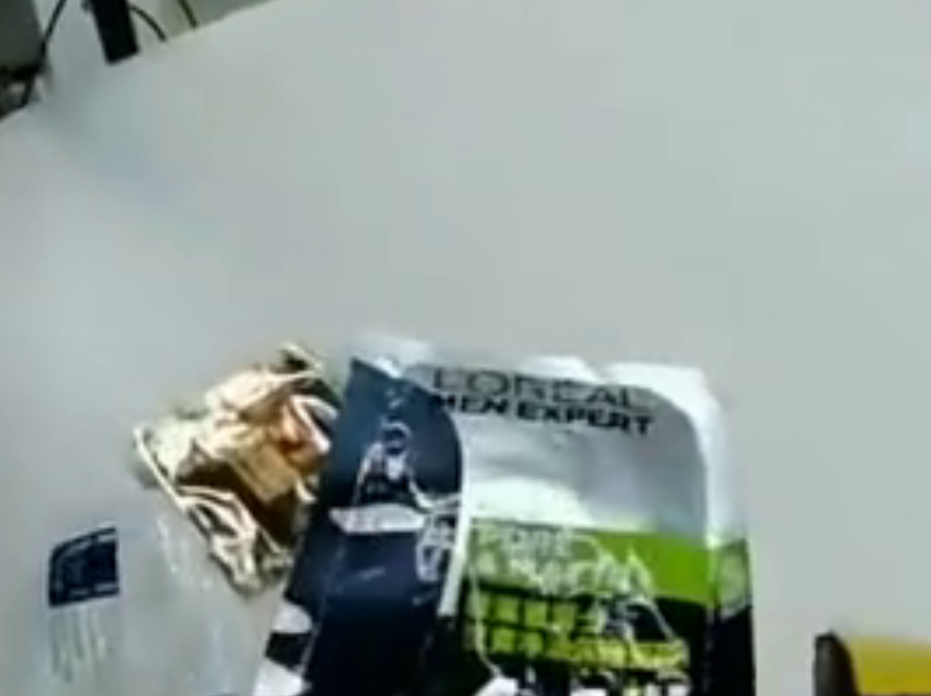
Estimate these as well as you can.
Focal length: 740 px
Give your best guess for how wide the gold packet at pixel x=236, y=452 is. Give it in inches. 1.8 in.
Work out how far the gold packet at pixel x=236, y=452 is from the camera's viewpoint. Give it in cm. 20.7 cm.
